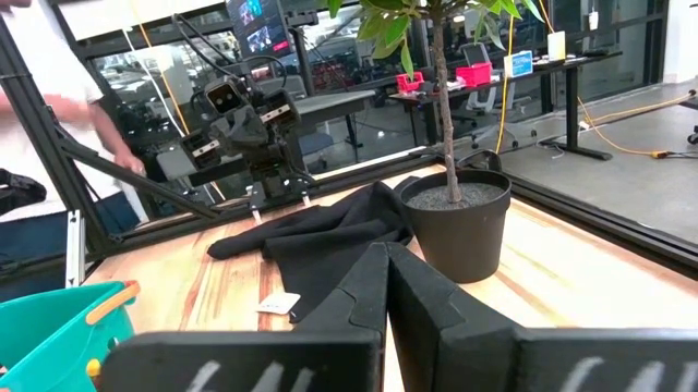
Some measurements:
Question: Compute the depth of the point at (654, 62) in camera coordinates. Answer in a sentence.
Answer: That's 420.6 cm.

Question: is the point at (642, 228) closer than 71 cm to the camera
Answer yes or no.
Answer: Yes.

Question: So how far away from us is the point at (675, 96) in this picture? Tell me briefly.
Answer: Estimated at 394.1 cm.

Question: How far does the point at (116, 219) sit from the point at (675, 96)? Tell me briefly.
Answer: Estimated: 533.7 cm.

Question: Taking the point at (332, 286) as the closer one, how much farther is the point at (106, 221)? Answer in a sentence.
Answer: It's 31.1 cm deeper.

Question: how far is it the point at (329, 309) to the point at (332, 286)
Answer in a sentence.
Answer: I'd say 37.1 cm.

